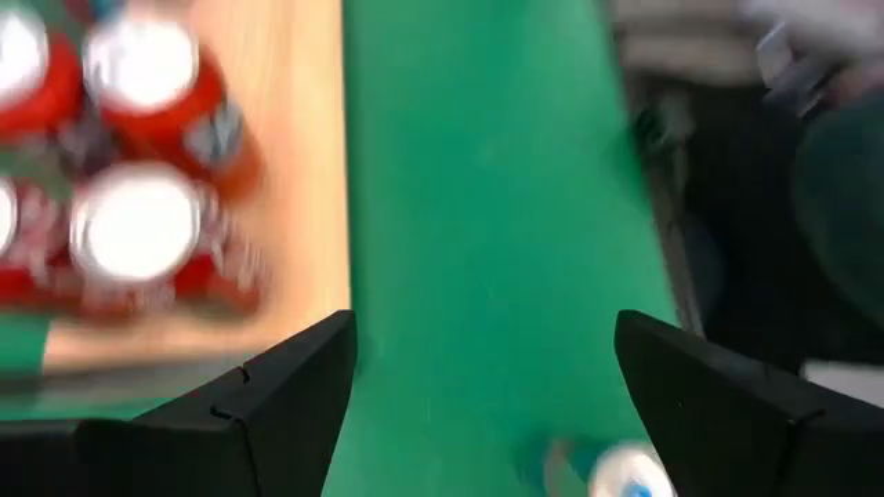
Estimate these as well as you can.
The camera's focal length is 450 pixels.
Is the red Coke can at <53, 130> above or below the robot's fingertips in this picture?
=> Above.
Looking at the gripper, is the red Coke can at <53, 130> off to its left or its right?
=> Left.
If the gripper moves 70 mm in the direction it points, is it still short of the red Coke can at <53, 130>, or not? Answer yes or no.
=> Yes.
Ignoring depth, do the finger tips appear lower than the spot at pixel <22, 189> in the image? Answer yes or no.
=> Yes.
